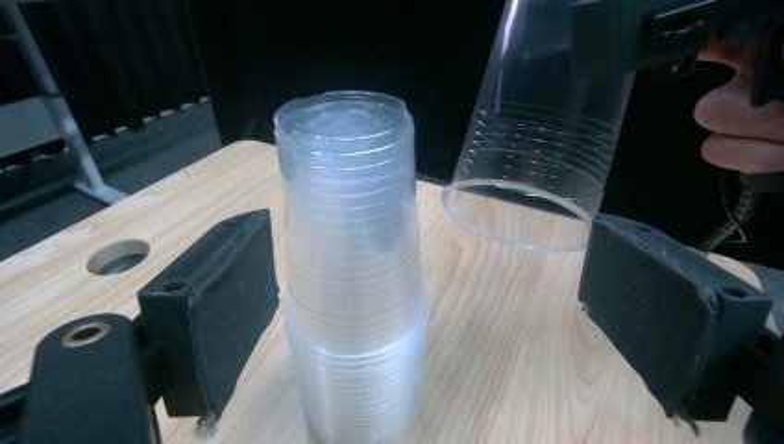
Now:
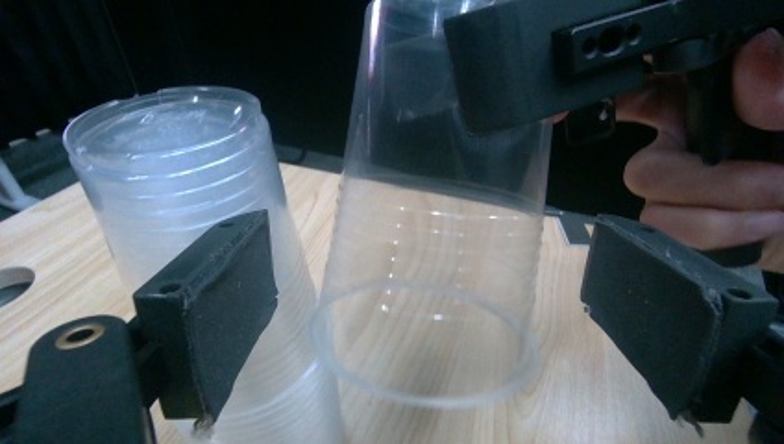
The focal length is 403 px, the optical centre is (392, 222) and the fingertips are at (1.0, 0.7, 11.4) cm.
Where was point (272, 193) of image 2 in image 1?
[408, 181]
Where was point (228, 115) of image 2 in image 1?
[384, 116]
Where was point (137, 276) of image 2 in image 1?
[303, 234]
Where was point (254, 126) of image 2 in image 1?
[405, 126]
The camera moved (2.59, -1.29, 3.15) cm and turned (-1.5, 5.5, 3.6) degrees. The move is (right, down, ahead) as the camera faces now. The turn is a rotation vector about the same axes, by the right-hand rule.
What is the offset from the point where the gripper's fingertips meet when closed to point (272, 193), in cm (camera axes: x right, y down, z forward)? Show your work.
Same point in image 1: (408, 181)
Lens distortion: small
Without the rotation = (408, 181) rotated by (1.5, -5.5, -3.6) degrees = (366, 171)
Shift in x = 366 - 272 = 94 px
Pixels from centre = 366 - 392 = -26 px
Depth = (focal length * move right - pixels from centre * move ahead) / shift = (403 * 2.59 - (-26) * 3.15) / 94 = (1043.77 - (-81.9)) / 94 = 1125.67 / 94 = 12.0 cm
Right of the camera = (x - centre x) * depth / focal length = (272 - 392) * 12.0 / 403 = -3.6 cm
Down from the camera = (y - centre y) * depth / focal length = (193 - 222) * 12.0 / 403 = -0.9 cm
Offset = (right, down, depth) - fingertips = (-3.6, -0.9, 12.0) - (1.0, 0.7, 11.4) = (-4.6, -1.6, 0.6) cm
Between the fingers? maybe
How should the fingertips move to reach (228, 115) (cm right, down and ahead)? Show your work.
Same point in image 1: (384, 116)
Lens distortion: small
Without the rotation = (384, 116) rotated by (1.5, -5.5, -3.6) degrees = (338, 106)
Shift in x = 338 - 228 = 110 px
Pixels from centre = 338 - 392 = -54 px
Depth = (focal length * move right - pixels from centre * move ahead) / shift = (403 * 2.59 - (-54) * 3.15) / 110 = (1043.77 - (-170.1)) / 110 = 1213.87 / 110 = 11.0 cm
Right of the camera = (x - centre x) * depth / focal length = (228 - 392) * 11.0 / 403 = -4.5 cm
Down from the camera = (y - centre y) * depth / focal length = (115 - 222) * 11.0 / 403 = -2.9 cm
Offset = (right, down, depth) - fingertips = (-4.5, -2.9, 11.0) - (1.0, 0.7, 11.4) = (-5.5, -3.6, -0.4) cm
Between the fingers? no
